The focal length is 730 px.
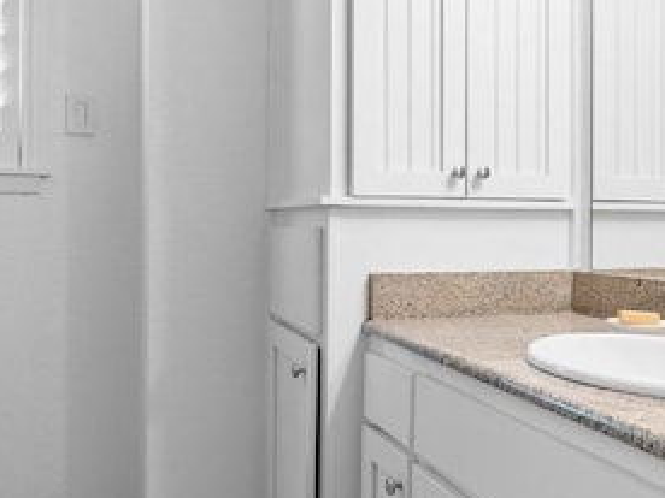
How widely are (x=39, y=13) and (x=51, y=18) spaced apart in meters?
0.03

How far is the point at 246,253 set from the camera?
2195mm

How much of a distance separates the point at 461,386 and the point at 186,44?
1.36 m

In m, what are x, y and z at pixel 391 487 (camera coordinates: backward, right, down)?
(-1.47, 0.12, 0.47)

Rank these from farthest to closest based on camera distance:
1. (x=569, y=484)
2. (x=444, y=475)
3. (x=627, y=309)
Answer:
(x=627, y=309) > (x=444, y=475) > (x=569, y=484)

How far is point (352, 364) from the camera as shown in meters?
1.66

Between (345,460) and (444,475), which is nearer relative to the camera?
(444,475)

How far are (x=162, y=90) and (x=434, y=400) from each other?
49.5 inches

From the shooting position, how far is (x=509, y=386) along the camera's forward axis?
1041mm

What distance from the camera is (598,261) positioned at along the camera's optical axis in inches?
71.3

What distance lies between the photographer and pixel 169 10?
2078 mm

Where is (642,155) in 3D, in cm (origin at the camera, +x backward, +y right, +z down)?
(-172, 76, -23)

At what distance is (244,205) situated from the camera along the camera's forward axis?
2185 mm

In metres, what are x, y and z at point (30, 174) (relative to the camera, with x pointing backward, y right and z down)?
(-2.23, -0.89, -0.23)

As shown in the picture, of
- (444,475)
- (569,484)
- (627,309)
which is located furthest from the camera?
(627,309)

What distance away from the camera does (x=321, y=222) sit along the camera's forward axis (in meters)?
1.69

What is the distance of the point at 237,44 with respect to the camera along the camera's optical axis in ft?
7.08

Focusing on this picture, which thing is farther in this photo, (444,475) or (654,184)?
(654,184)

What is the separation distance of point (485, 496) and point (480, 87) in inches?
39.0

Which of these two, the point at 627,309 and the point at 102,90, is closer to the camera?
the point at 627,309

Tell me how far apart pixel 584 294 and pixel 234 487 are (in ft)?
3.81

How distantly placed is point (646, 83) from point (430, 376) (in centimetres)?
92

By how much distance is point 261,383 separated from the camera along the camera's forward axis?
87.2 inches
